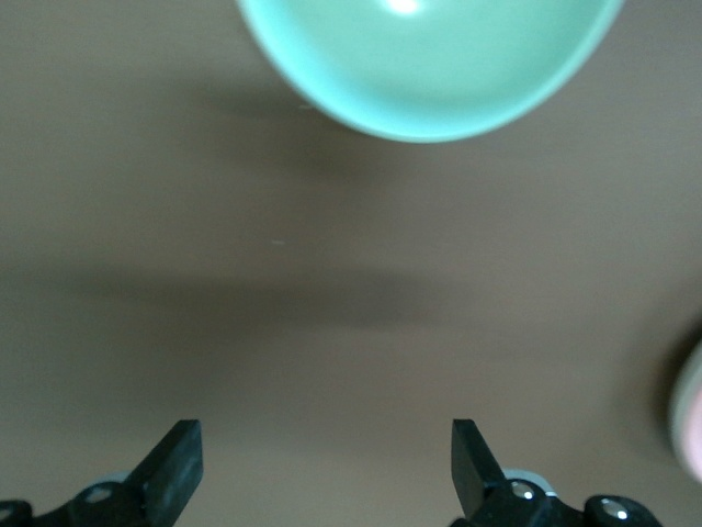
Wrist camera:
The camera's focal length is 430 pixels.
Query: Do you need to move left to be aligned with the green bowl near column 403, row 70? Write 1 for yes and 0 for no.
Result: 0
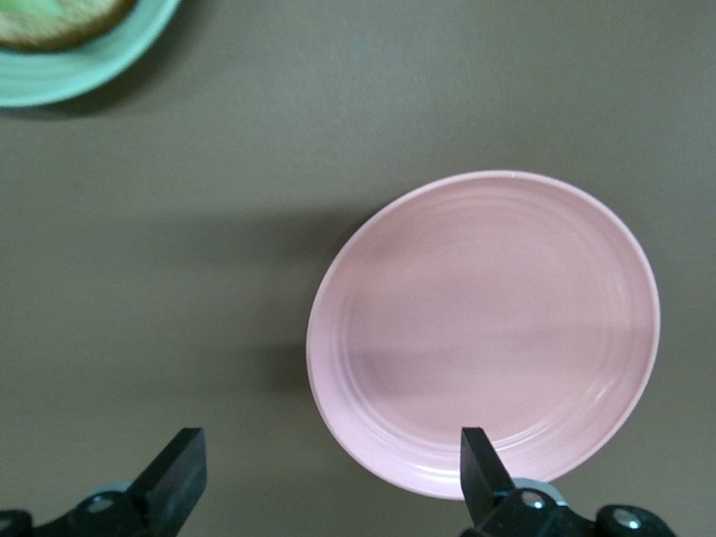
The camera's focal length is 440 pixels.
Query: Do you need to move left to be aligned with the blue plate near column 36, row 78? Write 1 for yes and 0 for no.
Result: 1
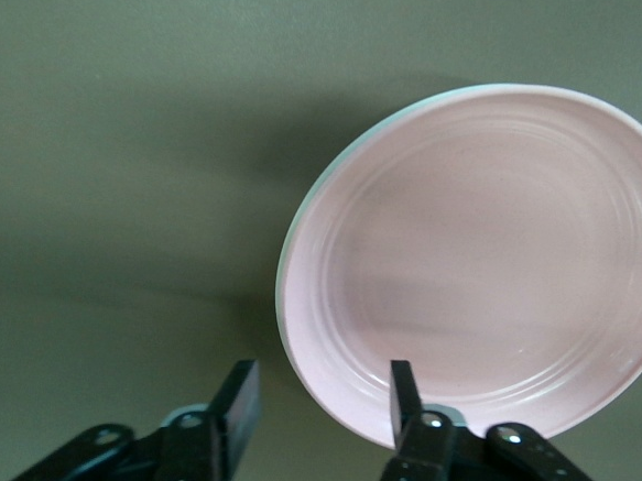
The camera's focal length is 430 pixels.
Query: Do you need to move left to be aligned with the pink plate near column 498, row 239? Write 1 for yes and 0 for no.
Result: 0
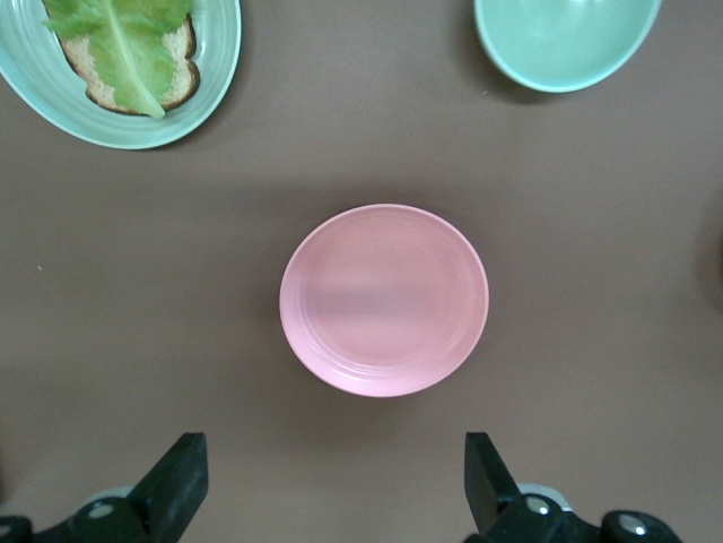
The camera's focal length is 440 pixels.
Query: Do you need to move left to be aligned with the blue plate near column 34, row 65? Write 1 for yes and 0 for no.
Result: 1
